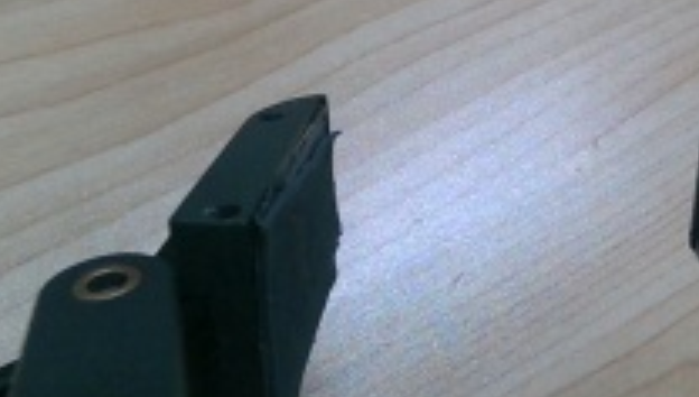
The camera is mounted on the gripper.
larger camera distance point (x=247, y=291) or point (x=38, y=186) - point (x=38, y=186)
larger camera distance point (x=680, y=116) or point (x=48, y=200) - point (x=680, y=116)
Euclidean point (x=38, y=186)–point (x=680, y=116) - 5.6in
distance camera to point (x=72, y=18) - 6.5in
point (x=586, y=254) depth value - 5.9in
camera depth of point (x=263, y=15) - 6.7in
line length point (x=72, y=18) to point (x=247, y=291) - 4.2in
